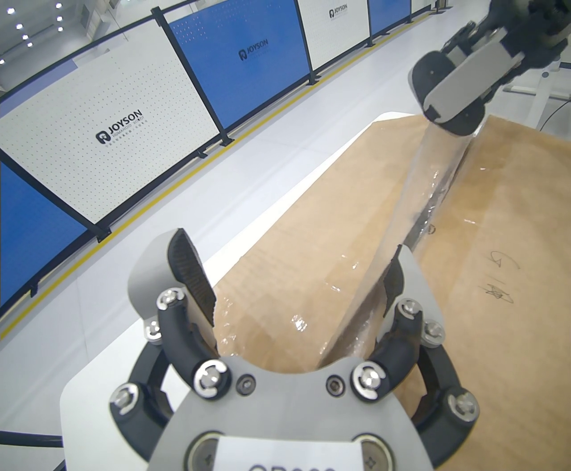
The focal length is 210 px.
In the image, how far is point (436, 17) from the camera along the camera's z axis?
3367mm

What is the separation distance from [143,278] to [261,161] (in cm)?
192.9

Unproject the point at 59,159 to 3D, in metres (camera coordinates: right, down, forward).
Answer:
(-1.737, -0.568, 1.472)

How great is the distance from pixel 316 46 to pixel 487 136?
10.879 ft

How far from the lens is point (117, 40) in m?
1.424

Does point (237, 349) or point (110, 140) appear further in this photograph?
point (110, 140)

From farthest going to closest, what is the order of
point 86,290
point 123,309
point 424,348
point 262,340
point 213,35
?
point 213,35
point 86,290
point 123,309
point 262,340
point 424,348

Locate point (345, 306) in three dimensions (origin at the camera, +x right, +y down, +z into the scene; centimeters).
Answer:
(3.7, 4.8, 14.3)

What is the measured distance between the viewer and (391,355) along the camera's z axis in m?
0.069

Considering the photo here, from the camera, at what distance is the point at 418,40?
2.733m

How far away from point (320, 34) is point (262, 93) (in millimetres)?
1121

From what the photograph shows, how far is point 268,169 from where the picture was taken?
69.57 inches

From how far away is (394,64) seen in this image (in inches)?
94.32

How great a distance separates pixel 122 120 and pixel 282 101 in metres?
1.781

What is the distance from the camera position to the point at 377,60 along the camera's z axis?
262.4 cm

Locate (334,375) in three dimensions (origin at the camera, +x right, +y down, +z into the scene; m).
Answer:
(0.012, 0.040, 0.060)

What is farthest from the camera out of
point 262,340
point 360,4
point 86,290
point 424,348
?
point 360,4

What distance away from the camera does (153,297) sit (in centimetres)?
8.1

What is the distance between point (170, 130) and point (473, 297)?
242.4cm

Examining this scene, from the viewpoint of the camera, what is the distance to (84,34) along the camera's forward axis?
1407 mm

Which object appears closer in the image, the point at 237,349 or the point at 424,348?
the point at 424,348

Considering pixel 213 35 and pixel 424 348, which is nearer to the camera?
pixel 424 348

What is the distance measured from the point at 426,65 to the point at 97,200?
2.401m
